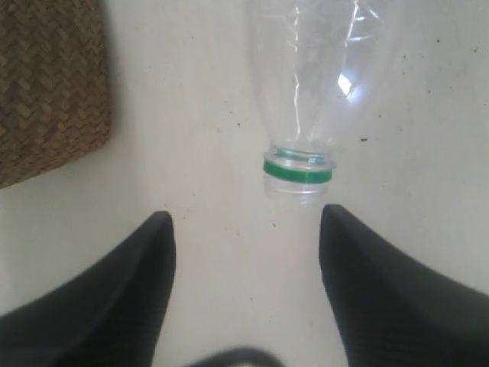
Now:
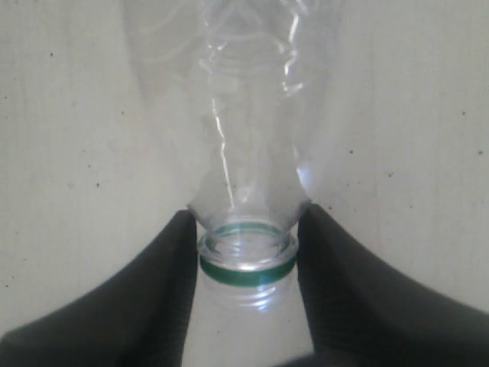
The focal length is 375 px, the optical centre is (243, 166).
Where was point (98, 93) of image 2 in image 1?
[227, 57]
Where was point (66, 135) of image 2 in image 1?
[209, 96]
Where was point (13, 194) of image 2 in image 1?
[177, 151]
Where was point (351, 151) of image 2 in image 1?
[439, 39]
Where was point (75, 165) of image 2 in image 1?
[219, 117]
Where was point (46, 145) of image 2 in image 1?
[195, 108]
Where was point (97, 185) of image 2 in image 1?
[237, 127]
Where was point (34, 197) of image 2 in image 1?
[193, 149]
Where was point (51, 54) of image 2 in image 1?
[189, 39]
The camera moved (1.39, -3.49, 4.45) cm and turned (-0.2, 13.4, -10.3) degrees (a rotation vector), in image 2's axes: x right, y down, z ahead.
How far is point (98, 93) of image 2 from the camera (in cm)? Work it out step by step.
In image 1: (227, 57)
Lens distortion: small
With the camera's turn undone = (227, 57) rotated by (0.2, -13.4, 10.3) degrees = (158, 43)
Parallax in x = 158 − 98 = 60 px
Pixels from centre = 158 − 243 = -85 px
Depth = (focal length × move right − pixels from centre × move ahead) ÷ parallax = (375 × 1.39 − (-85) × 4.45) ÷ 60 = (521.25 − (-378.25)) ÷ 60 = 899.5 ÷ 60 = 15.0 cm
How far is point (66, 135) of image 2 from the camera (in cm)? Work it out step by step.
In image 1: (209, 96)
Lens distortion: small
With the camera's turn undone = (209, 96) rotated by (0.2, -13.4, 10.3) degrees = (132, 78)
Parallax in x = 132 − 66 = 66 px
Pixels from centre = 132 − 243 = -111 px
Depth = (focal length × move right − pixels from centre × move ahead) ÷ parallax = (375 × 1.39 − (-111) × 4.45) ÷ 66 = (521.25 − (-493.95)) ÷ 66 = 1015.2 ÷ 66 = 15.4 cm
